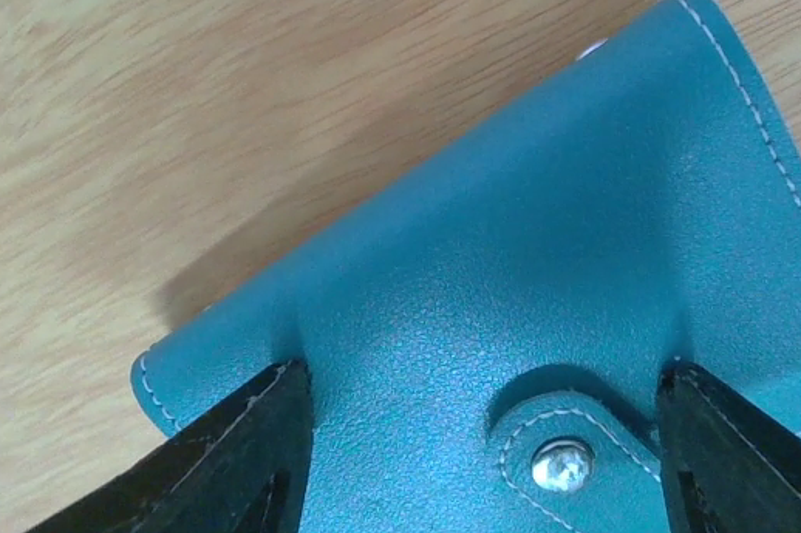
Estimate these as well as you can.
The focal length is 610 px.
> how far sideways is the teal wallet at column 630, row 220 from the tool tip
right 21 mm
